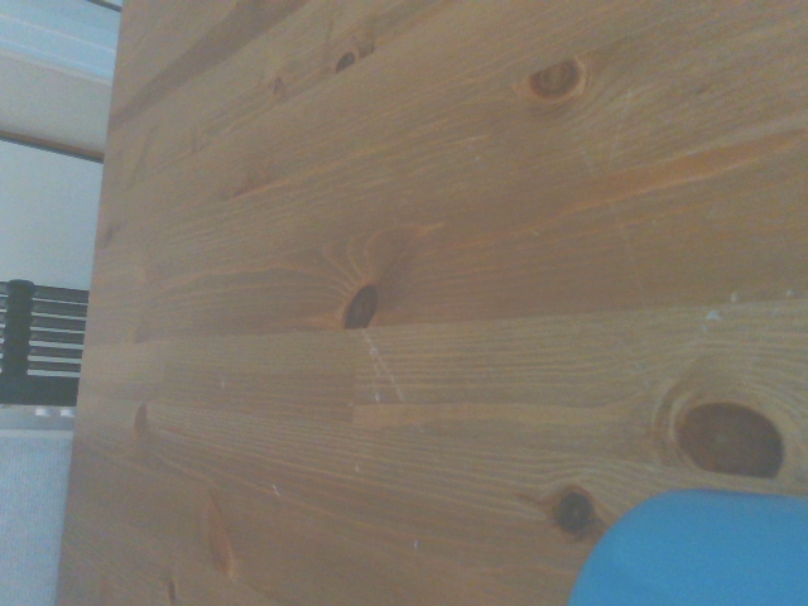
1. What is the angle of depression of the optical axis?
37°
